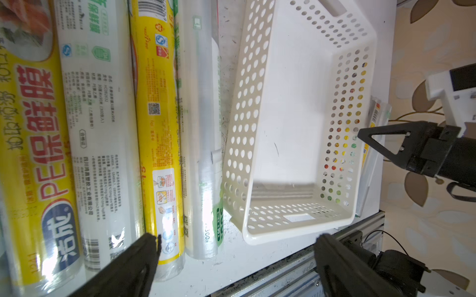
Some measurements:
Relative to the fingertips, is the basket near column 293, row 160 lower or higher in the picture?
The basket near column 293, row 160 is higher in the picture.
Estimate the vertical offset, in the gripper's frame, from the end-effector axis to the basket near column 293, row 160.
Go 8.0 centimeters down.
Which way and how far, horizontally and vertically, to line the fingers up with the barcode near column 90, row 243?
That's 12.2 centimeters left and 4.0 centimeters down.
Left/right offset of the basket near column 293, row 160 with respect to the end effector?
Looks like 11.0 centimeters right.
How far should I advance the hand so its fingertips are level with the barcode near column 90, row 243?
The barcode near column 90, row 243: 2.6 centimeters.
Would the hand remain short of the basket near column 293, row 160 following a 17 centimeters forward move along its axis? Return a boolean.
true
